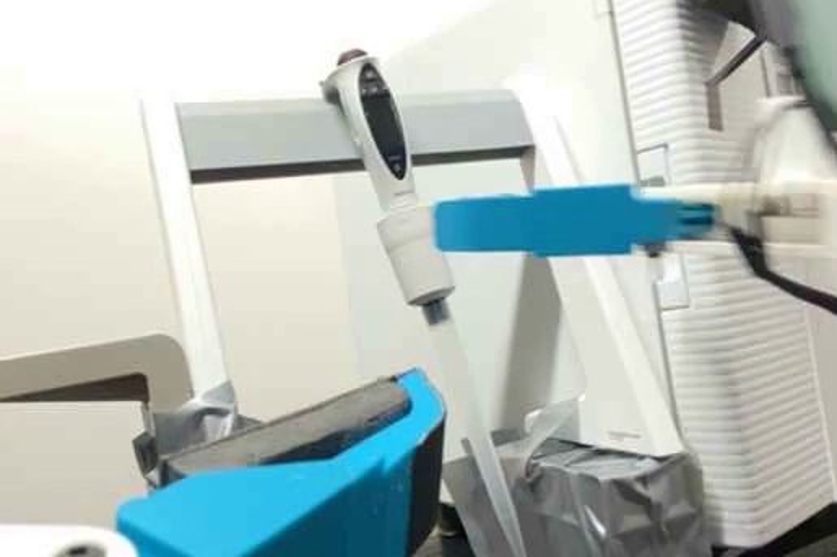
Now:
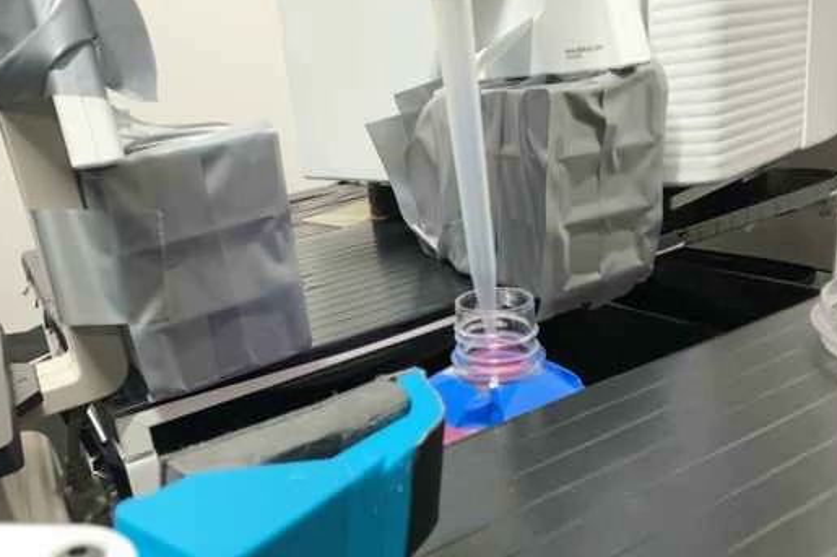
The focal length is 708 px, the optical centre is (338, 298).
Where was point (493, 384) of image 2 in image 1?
out of view
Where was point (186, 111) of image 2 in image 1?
[263, 411]
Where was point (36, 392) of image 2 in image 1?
out of view
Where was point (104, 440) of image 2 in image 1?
out of view
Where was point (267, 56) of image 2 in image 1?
[336, 361]
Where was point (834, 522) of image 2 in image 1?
out of view
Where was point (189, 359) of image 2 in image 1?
out of view
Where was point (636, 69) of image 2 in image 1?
[671, 456]
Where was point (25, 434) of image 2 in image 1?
out of view
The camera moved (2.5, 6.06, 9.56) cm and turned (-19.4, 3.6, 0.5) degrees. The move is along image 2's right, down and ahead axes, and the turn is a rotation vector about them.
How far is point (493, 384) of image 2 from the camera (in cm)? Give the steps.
Match in image 1: out of view, so can't triangulate
Estimated depth ≈ 29.6 cm
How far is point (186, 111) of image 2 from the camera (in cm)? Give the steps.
Match in image 1: (263, 411)
Lens distortion: small
With the camera's turn undone = (263, 411) rotated by (19.4, -3.6, -0.5) degrees = (217, 170)
Shift in y = 170 - 111 = 59 px
Pixels from centre = 170 - 298 = -128 px
Depth = (focal length * move down - pixels from centre * move ahead) / shift = (708 * 6.06 - (-128) * 9.56) / 59 = (4290.48 - (-1223.68)) / 59 = 5514.16 / 59 = 93.5 cm
